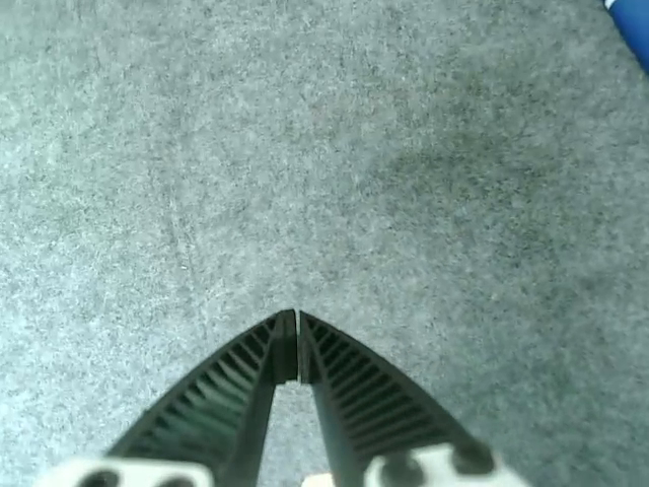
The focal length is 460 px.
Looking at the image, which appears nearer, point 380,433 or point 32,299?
point 380,433

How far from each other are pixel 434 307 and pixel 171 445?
17.9 centimetres

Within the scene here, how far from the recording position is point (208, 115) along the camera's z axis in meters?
0.260

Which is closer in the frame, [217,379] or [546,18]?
[217,379]

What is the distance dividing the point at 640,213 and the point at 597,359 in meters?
0.074

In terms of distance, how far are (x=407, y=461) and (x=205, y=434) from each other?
0.036 m

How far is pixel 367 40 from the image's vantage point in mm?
247

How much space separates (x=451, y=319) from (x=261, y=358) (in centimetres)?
14.9

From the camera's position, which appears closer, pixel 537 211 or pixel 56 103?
pixel 537 211

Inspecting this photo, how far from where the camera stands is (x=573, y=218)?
22.8cm

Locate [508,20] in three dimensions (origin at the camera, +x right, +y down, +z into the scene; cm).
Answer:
(9.5, -11.5, 23.5)

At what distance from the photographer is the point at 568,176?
9.01 inches

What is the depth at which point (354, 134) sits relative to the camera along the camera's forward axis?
0.810ft

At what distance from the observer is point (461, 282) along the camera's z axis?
0.236 metres

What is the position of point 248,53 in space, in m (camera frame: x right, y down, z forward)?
(-0.041, -0.108, 0.258)

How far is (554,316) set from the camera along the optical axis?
0.750ft

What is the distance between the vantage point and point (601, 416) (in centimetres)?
22.3
